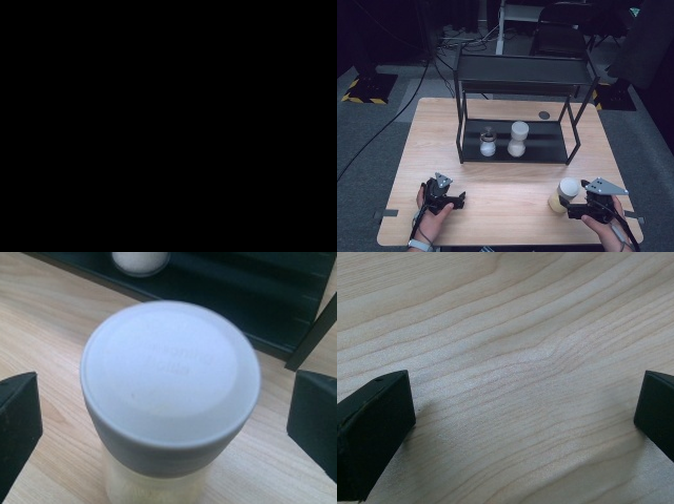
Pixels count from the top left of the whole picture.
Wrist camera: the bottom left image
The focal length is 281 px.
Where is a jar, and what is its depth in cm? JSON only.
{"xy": [170, 378], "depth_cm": 8.1}
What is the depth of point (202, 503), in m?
0.177
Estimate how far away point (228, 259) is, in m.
0.322
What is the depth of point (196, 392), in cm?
7.9
